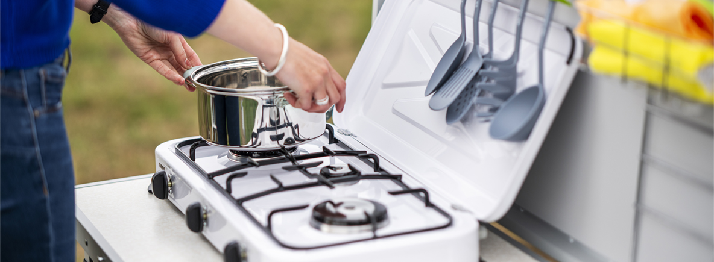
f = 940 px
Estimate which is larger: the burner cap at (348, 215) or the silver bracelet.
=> The burner cap
